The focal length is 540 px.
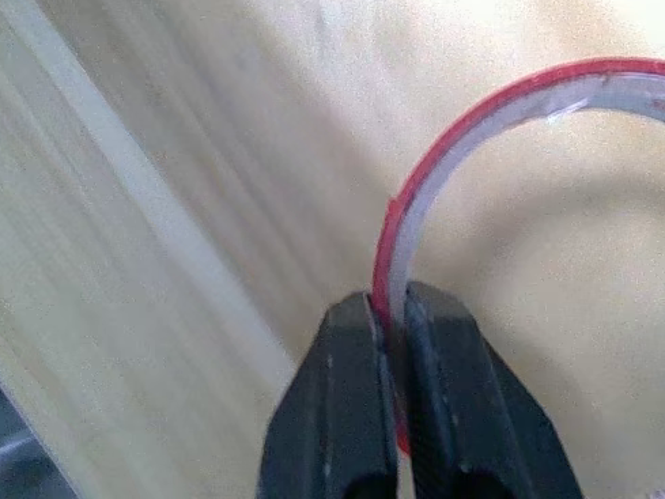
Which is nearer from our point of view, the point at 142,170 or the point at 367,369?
the point at 367,369

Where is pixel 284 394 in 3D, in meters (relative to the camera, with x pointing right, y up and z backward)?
(-0.006, -0.019, -0.071)

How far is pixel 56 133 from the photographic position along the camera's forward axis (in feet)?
0.40

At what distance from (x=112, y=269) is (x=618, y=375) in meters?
0.11

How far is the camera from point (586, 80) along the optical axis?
0.297 feet

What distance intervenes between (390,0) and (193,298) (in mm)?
83

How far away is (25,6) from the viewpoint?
4.94 inches

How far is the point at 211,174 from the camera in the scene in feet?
0.40

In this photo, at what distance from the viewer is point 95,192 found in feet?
0.39

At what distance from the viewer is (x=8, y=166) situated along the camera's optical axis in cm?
11.9

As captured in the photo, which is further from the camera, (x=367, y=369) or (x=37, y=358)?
(x=37, y=358)

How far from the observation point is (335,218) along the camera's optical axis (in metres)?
0.12

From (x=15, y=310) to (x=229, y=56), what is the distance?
0.07 metres

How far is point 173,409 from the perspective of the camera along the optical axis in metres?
0.11

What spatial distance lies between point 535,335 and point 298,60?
0.08 metres

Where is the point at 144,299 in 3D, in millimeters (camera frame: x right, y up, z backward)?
(-41, -11, -117)

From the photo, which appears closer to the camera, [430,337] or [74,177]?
[430,337]

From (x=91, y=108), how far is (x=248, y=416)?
78 millimetres

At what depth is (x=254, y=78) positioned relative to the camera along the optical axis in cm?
12.7

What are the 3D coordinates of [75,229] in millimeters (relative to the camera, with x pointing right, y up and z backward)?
(-57, 5, -118)
